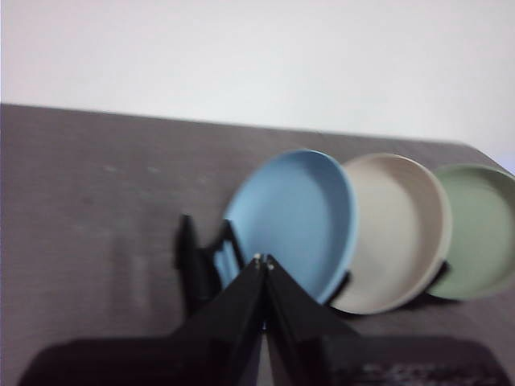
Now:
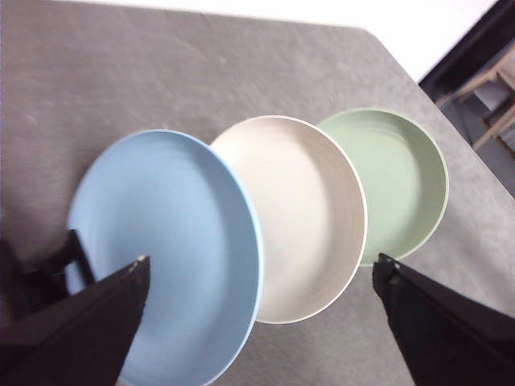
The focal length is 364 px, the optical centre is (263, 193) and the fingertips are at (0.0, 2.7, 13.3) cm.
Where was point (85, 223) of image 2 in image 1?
[238, 217]
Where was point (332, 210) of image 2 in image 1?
[425, 226]
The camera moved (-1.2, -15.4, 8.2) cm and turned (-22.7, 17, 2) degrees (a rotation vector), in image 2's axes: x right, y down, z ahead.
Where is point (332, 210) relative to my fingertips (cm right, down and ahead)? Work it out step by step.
Match in image 1: (425, 226)
Lens distortion: small
Without the rotation = (425, 226) rotated by (22.7, -17, -2) degrees = (309, 77)
Parallax in y = 77 - 210 = -133 px
Pixels from centre = 77 - 193 = -116 px
Depth = (focal length * move down - pixels from centre * move ahead) / parallax = (364 * (-15.4) - (-116) * 8.2) / (-133) = (-5605.6 - (-951.2)) / (-133) = -4654.4 / (-133) = 35.0 cm
Right of the camera = (x - centre x) * depth / focal length = (332 - 263) * 35.0 / 364 = 6.6 cm
Down from the camera = (y - centre y) * depth / focal length = (210 - 193) * 35.0 / 364 = 1.6 cm
Offset = (right, down, depth) - fingertips = (6.6, 1.6, 35.0) - (0.0, 2.7, 13.3) = (6.6, -1.1, 21.7) cm
Would the fingertips close on that exact spot? no
